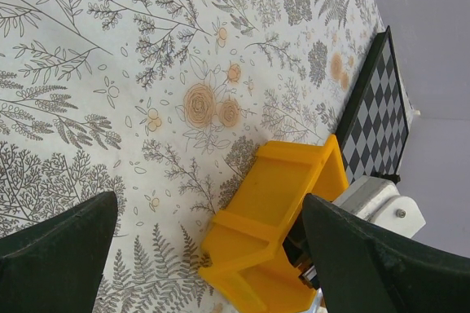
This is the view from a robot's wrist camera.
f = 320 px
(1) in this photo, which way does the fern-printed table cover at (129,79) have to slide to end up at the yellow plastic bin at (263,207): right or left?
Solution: right
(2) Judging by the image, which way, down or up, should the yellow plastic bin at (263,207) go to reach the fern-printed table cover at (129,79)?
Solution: up
